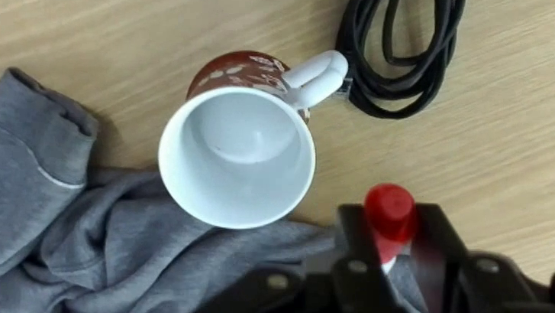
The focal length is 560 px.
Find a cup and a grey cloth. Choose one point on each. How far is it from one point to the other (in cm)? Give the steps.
Cup: at (236, 141), depth ≈ 41.4 cm
Grey cloth: at (35, 238), depth ≈ 41.3 cm
Difference in the image plane ≈ 16.4 cm
Depth difference = 41.4 - 41.3 = 0.1 cm
Straight-line distance = sqrt(difference in the image plane^2 + depth difference^2) = sqrt(16.4^2 + 0.1^2) = 16.4 cm
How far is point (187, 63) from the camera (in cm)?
40.1
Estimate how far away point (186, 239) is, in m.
0.391
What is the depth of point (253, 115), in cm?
40.6
